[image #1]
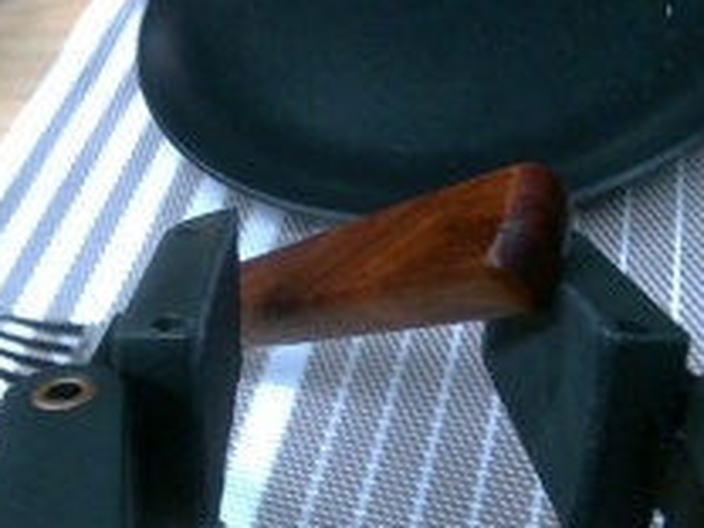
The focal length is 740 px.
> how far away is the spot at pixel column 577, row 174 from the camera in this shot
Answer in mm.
190 mm
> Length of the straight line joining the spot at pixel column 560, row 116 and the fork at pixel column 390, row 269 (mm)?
141 mm
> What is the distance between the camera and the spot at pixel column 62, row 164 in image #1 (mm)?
264 mm
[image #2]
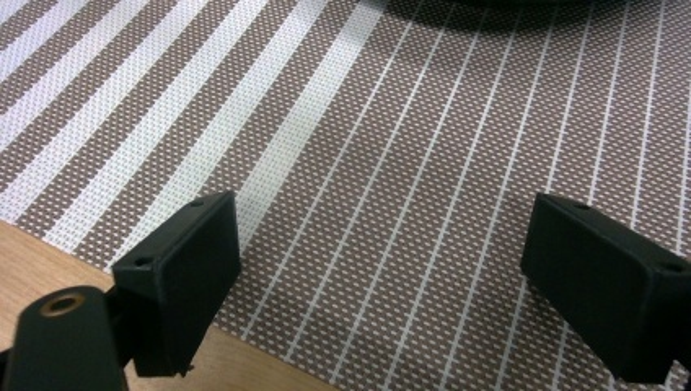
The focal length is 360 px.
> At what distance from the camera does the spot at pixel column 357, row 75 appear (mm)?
128 mm
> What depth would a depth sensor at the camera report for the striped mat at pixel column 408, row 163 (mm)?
113 mm
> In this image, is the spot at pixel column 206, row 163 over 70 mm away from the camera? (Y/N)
Y
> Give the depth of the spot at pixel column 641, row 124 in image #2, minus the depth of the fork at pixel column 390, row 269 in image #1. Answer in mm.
21 mm
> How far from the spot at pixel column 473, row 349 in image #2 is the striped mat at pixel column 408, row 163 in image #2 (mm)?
56 mm
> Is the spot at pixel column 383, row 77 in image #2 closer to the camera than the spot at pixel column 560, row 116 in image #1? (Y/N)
Y
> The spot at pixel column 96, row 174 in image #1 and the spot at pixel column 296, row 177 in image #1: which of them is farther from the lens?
the spot at pixel column 96, row 174 in image #1
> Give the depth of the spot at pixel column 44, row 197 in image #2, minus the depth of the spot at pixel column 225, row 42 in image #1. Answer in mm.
-155 mm
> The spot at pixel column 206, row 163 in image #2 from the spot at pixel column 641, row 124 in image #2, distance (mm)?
145 mm
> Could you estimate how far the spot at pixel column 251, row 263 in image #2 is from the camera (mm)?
101 mm
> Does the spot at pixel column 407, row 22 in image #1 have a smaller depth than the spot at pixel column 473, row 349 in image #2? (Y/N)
N
